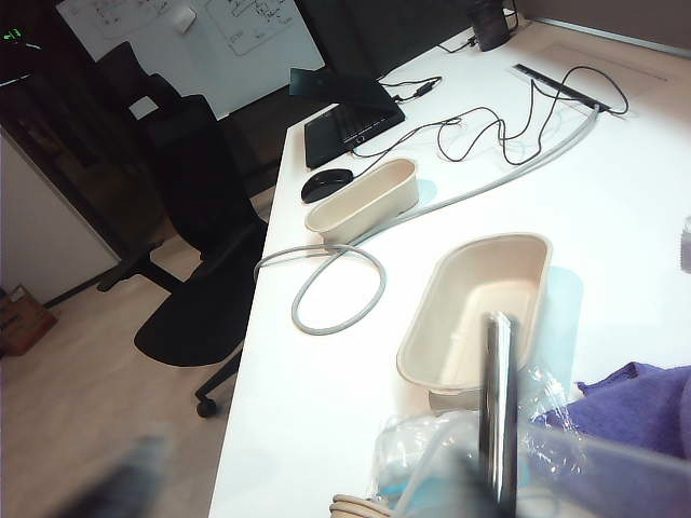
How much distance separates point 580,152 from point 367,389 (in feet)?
1.354

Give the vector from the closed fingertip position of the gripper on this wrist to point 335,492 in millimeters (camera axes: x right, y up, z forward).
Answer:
(-5, -155, 308)

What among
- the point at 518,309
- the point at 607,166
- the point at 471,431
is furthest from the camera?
the point at 607,166

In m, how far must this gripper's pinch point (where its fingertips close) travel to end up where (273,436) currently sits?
0.425

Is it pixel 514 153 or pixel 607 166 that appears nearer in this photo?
pixel 607 166

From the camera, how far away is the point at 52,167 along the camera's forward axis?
305.2 centimetres

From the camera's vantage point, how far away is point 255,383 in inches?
22.63

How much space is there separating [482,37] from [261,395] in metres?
1.009

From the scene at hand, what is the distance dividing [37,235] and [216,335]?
2.483 meters

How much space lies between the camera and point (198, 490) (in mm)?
1377

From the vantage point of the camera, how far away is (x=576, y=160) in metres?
0.624

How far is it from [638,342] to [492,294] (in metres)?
0.144

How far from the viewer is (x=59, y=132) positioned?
311.8 centimetres

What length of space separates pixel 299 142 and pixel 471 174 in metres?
0.724

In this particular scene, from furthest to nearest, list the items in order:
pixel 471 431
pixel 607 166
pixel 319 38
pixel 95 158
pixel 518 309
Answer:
pixel 95 158 > pixel 319 38 > pixel 607 166 > pixel 518 309 > pixel 471 431

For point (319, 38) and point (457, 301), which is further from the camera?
point (319, 38)

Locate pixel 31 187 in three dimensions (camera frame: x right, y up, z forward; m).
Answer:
(-1.930, 0.424, 2.975)

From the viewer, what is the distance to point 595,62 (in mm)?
830

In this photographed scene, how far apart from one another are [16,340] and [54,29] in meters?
1.861

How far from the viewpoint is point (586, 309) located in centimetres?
42.9

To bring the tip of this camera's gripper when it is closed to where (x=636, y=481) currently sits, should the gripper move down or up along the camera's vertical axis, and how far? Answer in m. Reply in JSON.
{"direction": "down", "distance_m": 0.080}

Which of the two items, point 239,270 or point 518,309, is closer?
point 518,309

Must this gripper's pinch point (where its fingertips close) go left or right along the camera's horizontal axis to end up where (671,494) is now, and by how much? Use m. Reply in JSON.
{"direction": "right", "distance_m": 0.163}

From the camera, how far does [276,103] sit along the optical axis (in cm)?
341.2

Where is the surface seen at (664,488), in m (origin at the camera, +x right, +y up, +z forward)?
(0.152, -0.112, 0.238)

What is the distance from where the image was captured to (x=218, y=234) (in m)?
1.564

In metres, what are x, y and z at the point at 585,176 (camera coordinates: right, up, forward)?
(0.278, 0.096, 0.586)
